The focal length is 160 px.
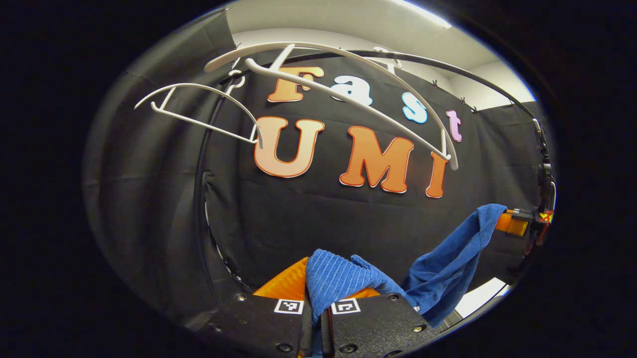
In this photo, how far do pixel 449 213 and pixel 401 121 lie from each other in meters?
0.632

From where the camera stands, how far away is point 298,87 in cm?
69.0

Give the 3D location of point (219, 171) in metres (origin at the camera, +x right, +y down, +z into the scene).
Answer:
(-0.496, -0.054, 0.697)

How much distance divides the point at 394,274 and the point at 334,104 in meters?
1.092

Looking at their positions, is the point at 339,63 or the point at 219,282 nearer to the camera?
the point at 219,282

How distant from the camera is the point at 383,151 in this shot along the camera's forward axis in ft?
2.303

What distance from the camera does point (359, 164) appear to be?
69.2 centimetres

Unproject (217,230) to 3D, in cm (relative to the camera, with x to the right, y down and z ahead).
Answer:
(-54.4, 30.8, 70.5)

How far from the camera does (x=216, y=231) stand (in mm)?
703

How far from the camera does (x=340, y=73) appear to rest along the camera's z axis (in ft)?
2.316

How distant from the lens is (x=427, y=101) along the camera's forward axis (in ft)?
2.296

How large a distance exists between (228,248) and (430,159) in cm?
124.7

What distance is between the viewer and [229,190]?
0.715m

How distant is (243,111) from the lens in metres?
0.698

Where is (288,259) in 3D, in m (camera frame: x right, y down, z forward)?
(-0.147, 0.448, 0.701)

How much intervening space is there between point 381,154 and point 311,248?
1.990 ft

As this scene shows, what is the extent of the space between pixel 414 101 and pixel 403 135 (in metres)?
0.320

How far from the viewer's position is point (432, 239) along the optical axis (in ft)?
2.154

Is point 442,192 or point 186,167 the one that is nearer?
point 186,167

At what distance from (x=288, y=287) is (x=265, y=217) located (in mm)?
683

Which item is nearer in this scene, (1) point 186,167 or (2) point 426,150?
(1) point 186,167
